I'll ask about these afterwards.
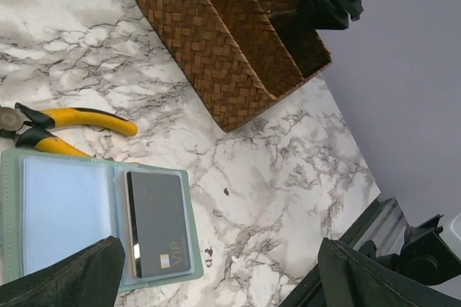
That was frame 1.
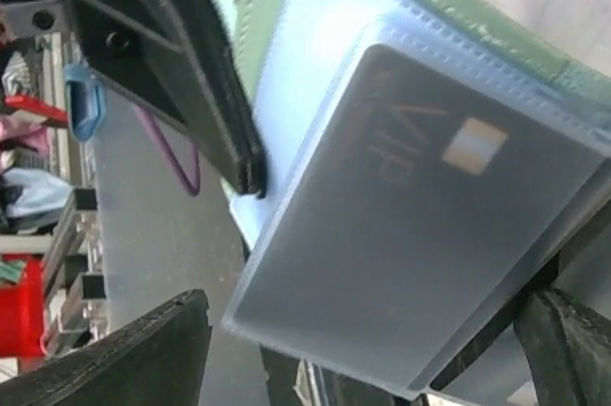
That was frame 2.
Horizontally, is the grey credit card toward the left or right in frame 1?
left

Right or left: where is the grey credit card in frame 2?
right

